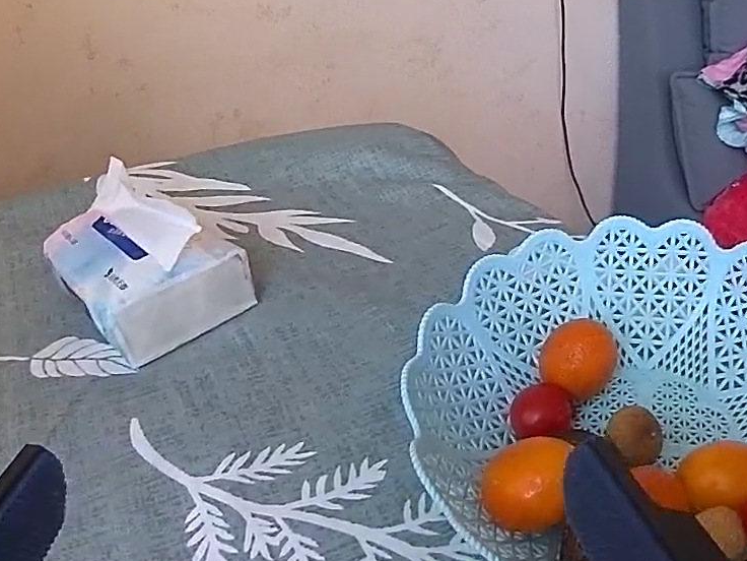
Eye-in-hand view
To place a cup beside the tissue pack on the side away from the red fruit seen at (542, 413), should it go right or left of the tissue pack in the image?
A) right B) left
B
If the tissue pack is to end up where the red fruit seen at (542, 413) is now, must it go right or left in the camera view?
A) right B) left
A
